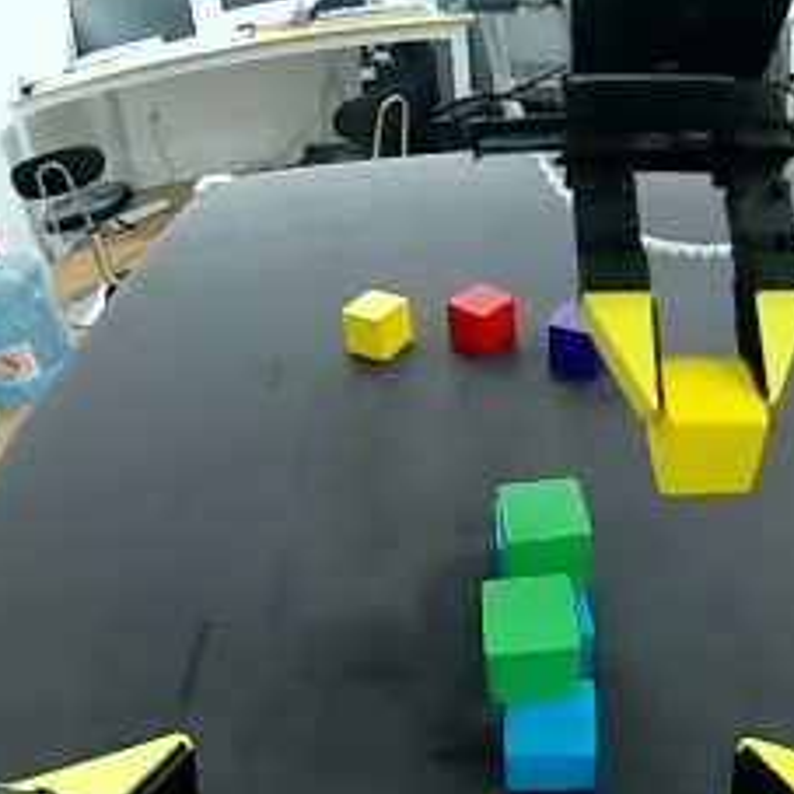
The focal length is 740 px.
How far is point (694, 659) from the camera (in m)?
0.283
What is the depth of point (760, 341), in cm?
21.0
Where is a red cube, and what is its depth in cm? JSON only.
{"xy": [484, 316], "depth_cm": 43.0}
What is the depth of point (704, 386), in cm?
21.4
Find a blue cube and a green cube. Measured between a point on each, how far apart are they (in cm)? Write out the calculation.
Blue cube: at (547, 729), depth ~ 23.3 cm
Green cube: at (533, 624), depth ~ 23.2 cm
Gap in the image plane ~ 3.7 cm
Depth gap = 23.3 - 23.2 = 0.1 cm
Straight-line distance = sqrt(gap in the image plane**2 + depth gap**2) = sqrt(3.7**2 + 0.1**2) = 3.7 cm
